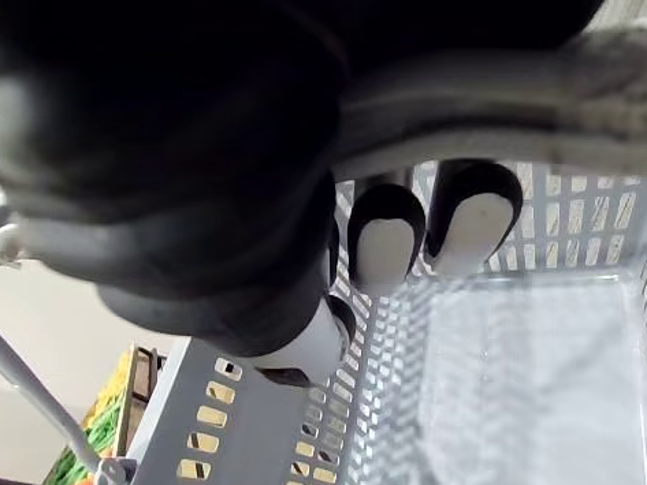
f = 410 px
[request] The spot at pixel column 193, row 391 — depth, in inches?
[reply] Its depth is about 8 in.
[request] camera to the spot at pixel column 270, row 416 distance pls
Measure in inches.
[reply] Roughly 10 in from the viewpoint.
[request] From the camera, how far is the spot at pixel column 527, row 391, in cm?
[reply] Close to 30 cm.
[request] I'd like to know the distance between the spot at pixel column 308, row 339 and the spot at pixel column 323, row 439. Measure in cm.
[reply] Just about 24 cm.
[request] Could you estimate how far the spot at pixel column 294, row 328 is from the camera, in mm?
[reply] Estimated at 84 mm.
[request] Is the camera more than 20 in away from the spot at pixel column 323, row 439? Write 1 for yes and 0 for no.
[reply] 0
